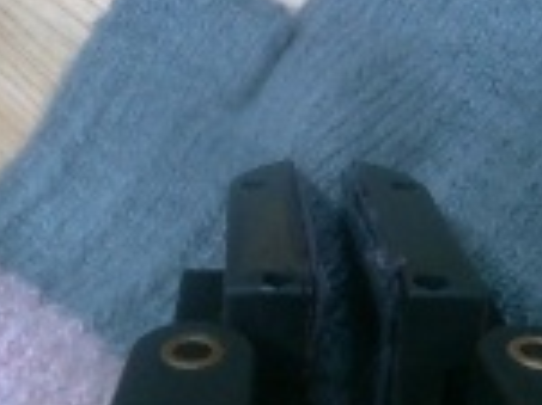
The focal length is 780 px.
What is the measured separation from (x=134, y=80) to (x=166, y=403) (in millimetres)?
66

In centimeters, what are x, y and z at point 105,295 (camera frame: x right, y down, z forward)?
(-2.1, 1.2, 9.8)

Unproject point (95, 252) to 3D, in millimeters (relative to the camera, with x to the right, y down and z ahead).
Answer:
(-23, 7, 101)

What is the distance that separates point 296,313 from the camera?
0.071 metres

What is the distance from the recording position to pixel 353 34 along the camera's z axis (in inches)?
4.54

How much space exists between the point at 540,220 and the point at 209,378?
0.047 meters

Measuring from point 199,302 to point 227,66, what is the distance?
0.044 m

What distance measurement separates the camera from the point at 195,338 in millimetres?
70

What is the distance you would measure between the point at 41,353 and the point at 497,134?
0.208 ft

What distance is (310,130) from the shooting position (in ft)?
0.342

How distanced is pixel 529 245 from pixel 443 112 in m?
0.022

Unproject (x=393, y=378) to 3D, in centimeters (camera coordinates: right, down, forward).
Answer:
(1.1, 1.6, 7.3)

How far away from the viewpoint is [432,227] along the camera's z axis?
8.1 cm

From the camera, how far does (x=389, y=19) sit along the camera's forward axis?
11.6cm

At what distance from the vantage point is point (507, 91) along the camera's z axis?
0.332 ft

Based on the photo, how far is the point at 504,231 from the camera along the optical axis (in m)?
0.093

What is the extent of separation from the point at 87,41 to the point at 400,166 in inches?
3.00

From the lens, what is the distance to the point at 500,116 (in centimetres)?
10.0
